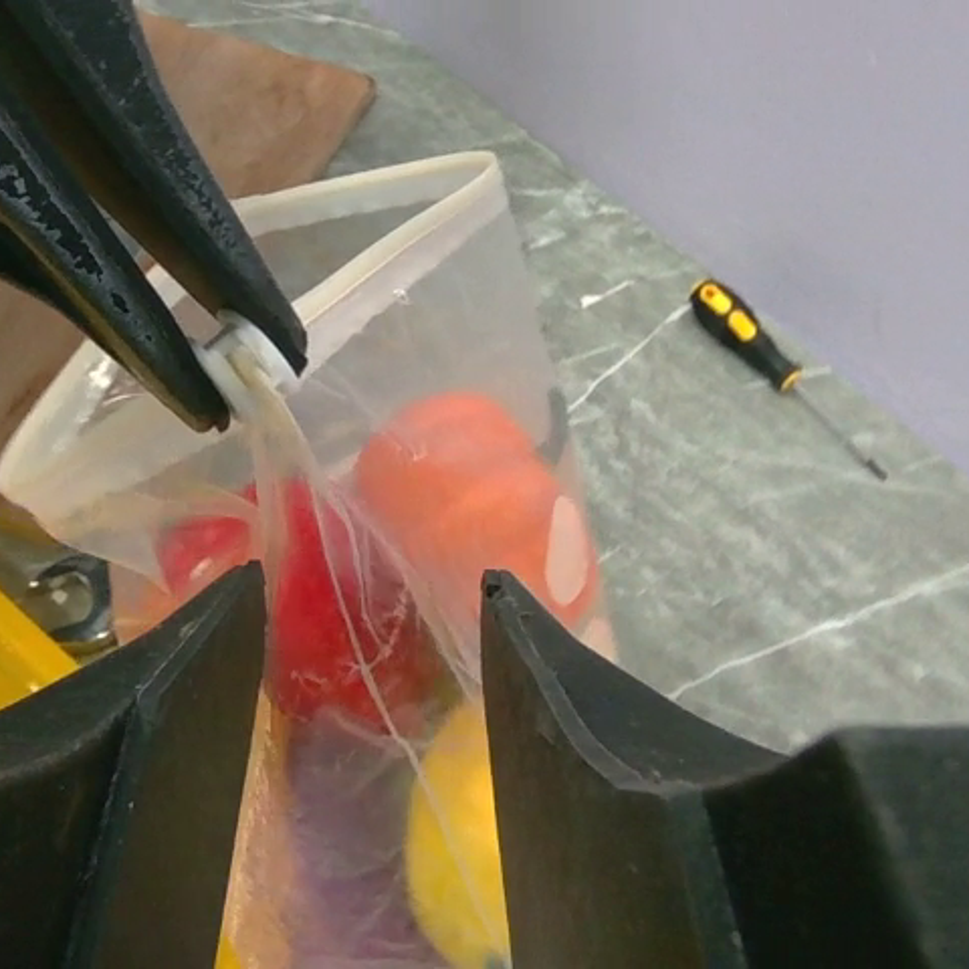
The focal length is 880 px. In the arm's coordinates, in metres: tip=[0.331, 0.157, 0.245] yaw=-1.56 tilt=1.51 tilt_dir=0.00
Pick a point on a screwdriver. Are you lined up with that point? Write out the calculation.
Screwdriver: pixel (727, 317)
Going straight down, the gripper lands at: (324, 892)
Gap right in the picture ~ 0.224 m
Gap up in the picture ~ 0.321 m
Picture right, in the arm's axes = (cos(yaw), sin(yaw)) = (cos(-1.56), sin(-1.56)) = (0.011, -1.000)
Picture up, in the arm's axes = (-sin(yaw), cos(yaw)) = (1.000, 0.011)
Move = gap right * picture right + gap up * picture up = 0.224 * (0.011, -1.000) + 0.321 * (1.000, 0.011) = (0.323, -0.220) m
Target = tip + move = (0.331, 0.157) + (0.323, -0.220) = (0.654, -0.063) m
Distance to move = sqrt(0.323**2 + (-0.220)**2) = 0.391 m
Lined up (within 0.02 m)? 0.391 >= 0.02, so no
